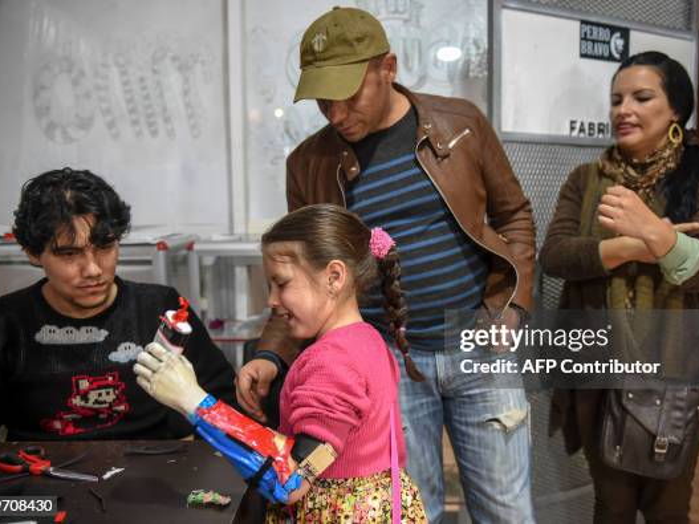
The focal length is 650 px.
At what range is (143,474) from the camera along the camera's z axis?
48.6 inches

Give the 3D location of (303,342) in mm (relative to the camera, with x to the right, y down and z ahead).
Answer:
(-113, 198, 1606)

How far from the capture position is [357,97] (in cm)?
151

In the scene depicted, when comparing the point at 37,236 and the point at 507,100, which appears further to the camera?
the point at 507,100

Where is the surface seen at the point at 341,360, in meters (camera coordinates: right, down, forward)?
(-0.01, 0.17, 1.15)

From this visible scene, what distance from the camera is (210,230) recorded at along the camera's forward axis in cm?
320

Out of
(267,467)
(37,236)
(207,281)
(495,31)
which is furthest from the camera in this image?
(207,281)

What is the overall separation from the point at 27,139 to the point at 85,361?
1.98m

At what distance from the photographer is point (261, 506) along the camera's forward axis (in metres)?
1.31

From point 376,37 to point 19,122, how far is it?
2347 millimetres

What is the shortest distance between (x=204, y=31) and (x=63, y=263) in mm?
1890

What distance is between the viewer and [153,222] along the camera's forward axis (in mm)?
3204

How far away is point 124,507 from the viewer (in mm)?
1104

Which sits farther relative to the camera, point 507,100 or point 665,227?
point 507,100

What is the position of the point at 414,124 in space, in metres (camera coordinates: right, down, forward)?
(0.16, -0.34, 1.63)

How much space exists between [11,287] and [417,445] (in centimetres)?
216

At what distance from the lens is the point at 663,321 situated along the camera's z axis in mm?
1745

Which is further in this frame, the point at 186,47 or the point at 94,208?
the point at 186,47

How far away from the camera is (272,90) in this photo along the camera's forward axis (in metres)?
3.13

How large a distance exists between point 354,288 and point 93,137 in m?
2.35

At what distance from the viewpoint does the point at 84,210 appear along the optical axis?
1.58 meters

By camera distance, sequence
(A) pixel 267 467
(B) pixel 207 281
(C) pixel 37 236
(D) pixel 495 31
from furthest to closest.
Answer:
1. (B) pixel 207 281
2. (D) pixel 495 31
3. (C) pixel 37 236
4. (A) pixel 267 467

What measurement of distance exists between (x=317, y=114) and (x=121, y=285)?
1.66 meters
